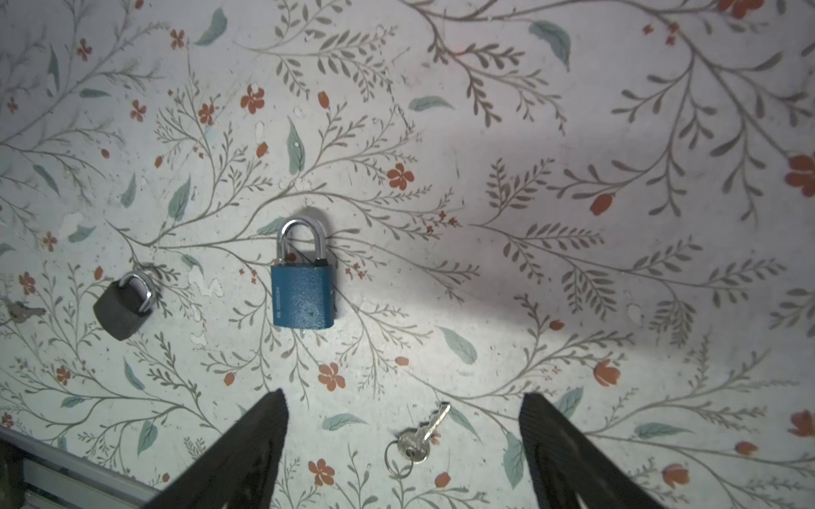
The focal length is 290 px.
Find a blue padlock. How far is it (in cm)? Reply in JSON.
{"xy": [301, 281], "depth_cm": 16.4}
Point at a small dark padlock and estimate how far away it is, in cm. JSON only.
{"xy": [123, 306], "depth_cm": 19.8}
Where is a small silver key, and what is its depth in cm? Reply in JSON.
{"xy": [414, 442], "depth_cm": 17.2}
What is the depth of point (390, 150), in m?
0.160
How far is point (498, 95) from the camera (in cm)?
14.5
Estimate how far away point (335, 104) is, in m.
0.165
